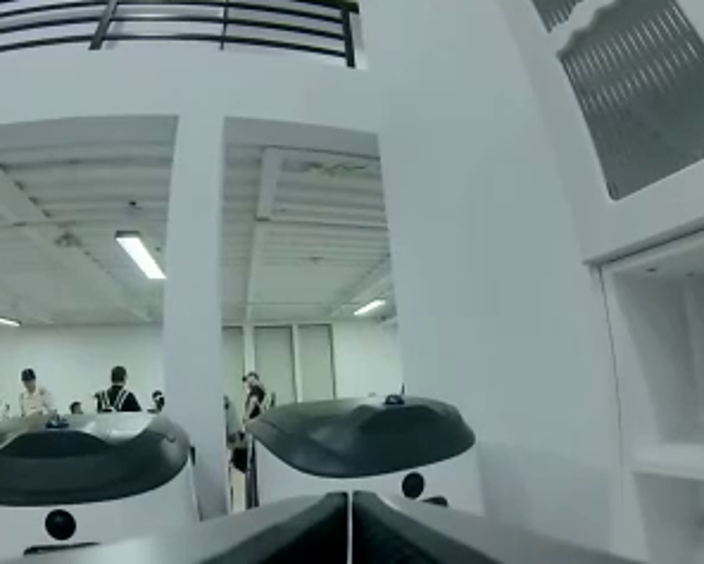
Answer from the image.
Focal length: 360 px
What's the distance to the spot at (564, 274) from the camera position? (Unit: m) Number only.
0.752
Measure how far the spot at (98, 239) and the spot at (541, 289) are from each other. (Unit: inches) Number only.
149.4
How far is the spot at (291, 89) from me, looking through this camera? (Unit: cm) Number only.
178.4
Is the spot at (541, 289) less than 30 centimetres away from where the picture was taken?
No.
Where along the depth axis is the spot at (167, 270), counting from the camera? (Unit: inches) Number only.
54.8
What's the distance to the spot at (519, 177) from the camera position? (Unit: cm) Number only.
89.2
